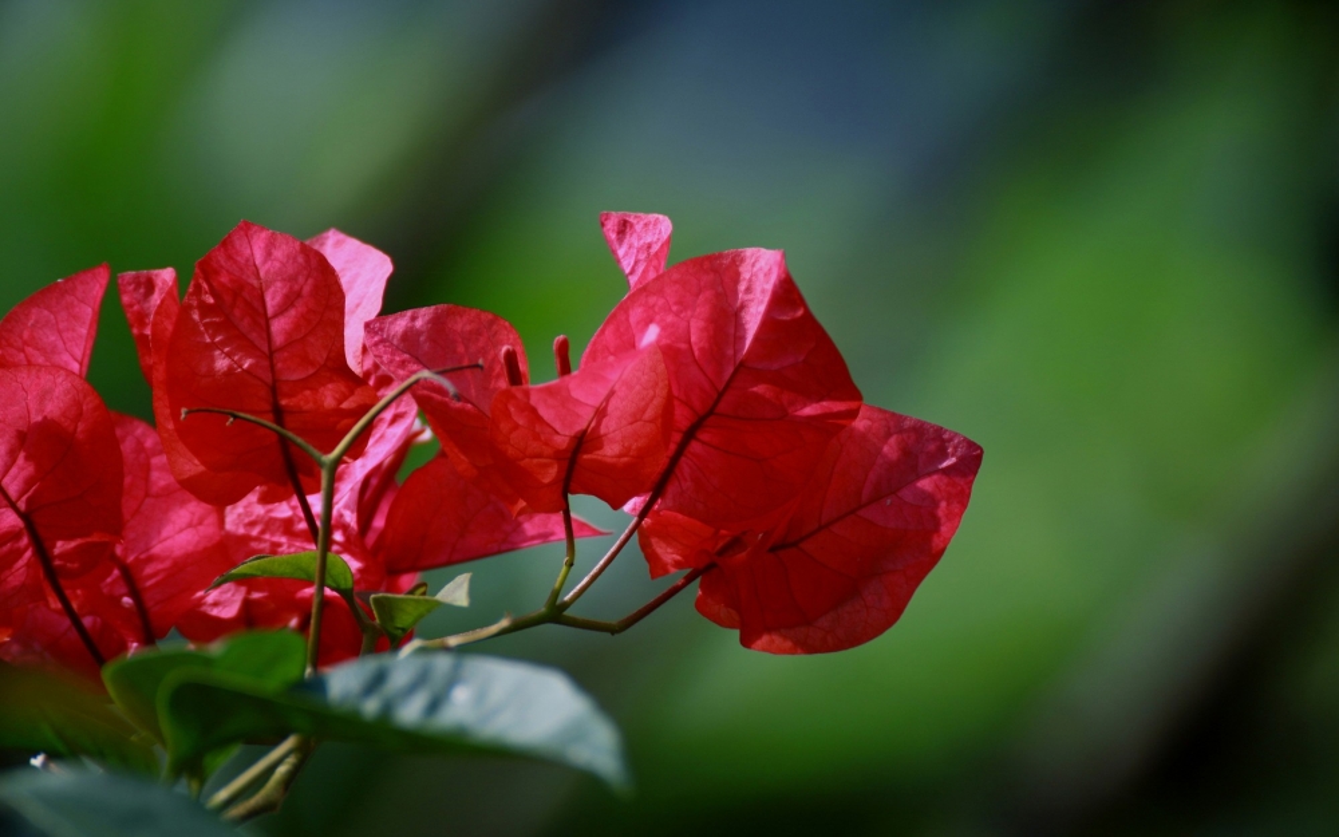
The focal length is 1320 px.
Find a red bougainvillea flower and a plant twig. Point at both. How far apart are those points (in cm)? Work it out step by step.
Red bougainvillea flower: pixel (779, 454), depth ≈ 17.9 cm
Plant twig: pixel (320, 564), depth ≈ 16.1 cm
Gap across the image ≈ 5.9 cm
Depth gap = 17.9 − 16.1 = 1.8 cm
Total distance = √(gap across the image² + depth gap²) = √(5.9² + 1.8²) = 6.2 cm
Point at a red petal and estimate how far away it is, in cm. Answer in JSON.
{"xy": [850, 540], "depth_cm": 18.9}
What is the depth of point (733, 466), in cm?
18.0
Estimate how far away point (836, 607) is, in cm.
18.9
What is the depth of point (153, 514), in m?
0.20
